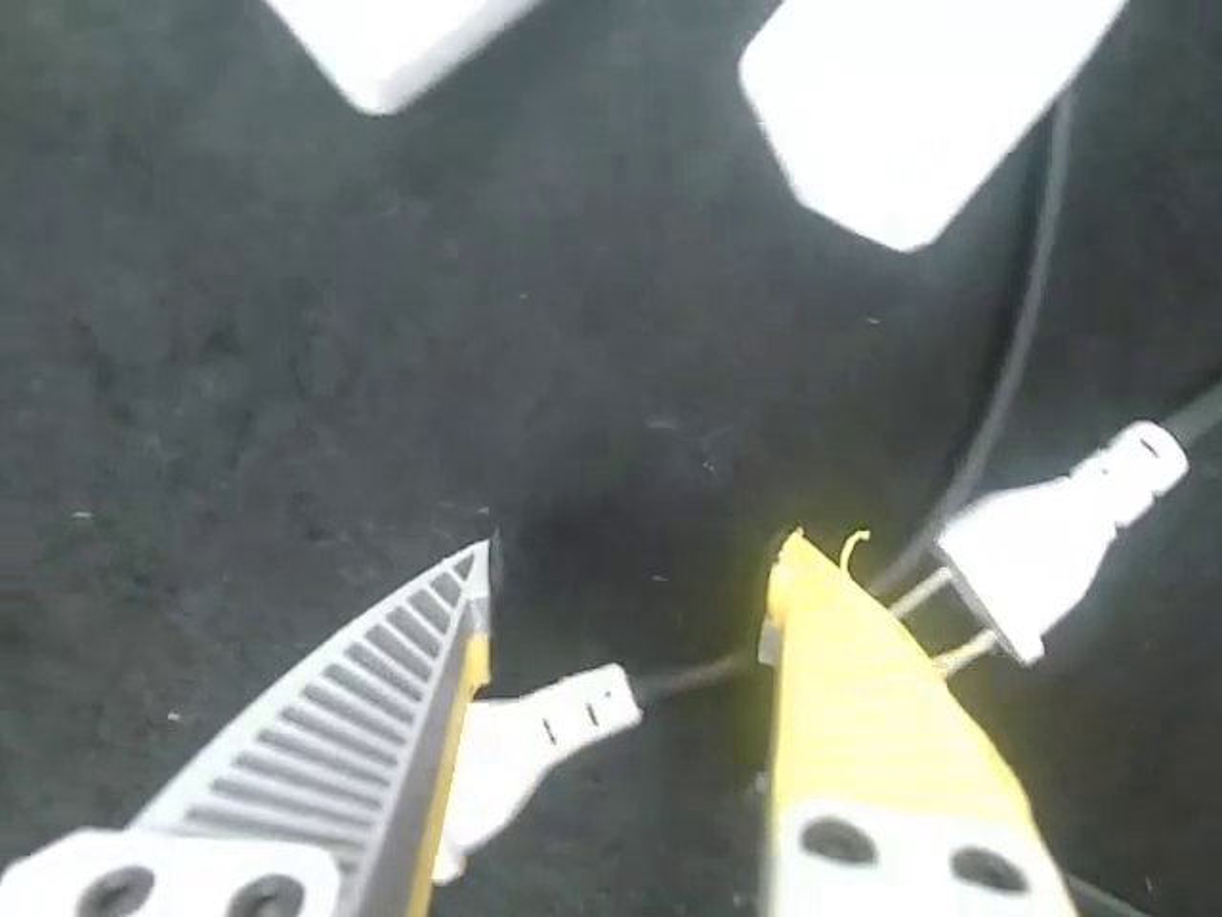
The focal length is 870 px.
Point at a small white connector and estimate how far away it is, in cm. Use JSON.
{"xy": [516, 740], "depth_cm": 13.8}
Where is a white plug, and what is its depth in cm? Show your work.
Location: (1024, 549)
Edges: (976, 612), (1111, 441)
Apparent size = sqrt((1111 - 976)**2 + (612 - 441)**2) = 218 px
Actual size ~ 3.5 cm
Distance = focal length * actual size / apparent size = 870 * 3.5 / 218 = 14.0 cm
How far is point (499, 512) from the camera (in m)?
0.132
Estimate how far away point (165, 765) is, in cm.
13.7
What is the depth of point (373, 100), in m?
0.109
